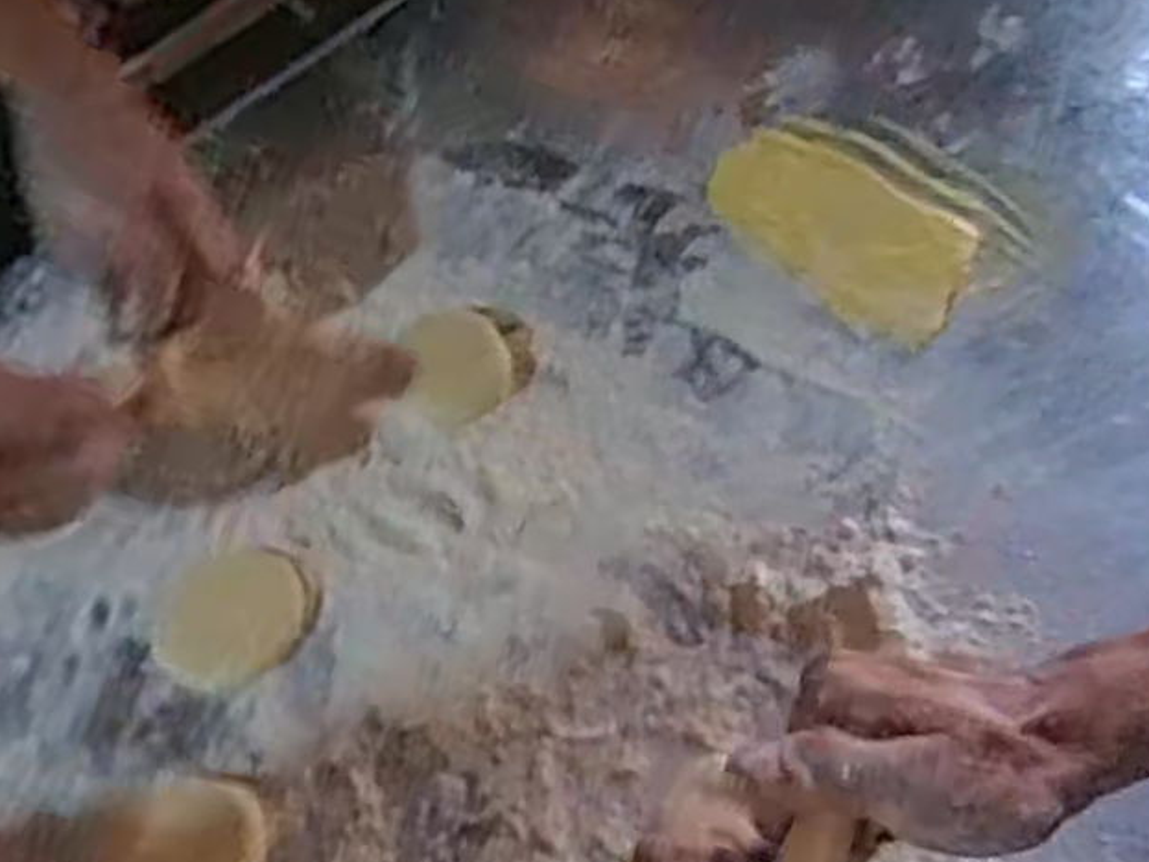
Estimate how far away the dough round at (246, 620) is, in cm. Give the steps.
Opposite edges: (154, 620), (316, 620)
True size ≈ 7.2 cm
Apparent size = 316 - 154 = 162 px
Focal length ≈ 1350 px
Distance = focal length * true size / apparent size = 1350 * 7.2 / 162 = 60.0 cm
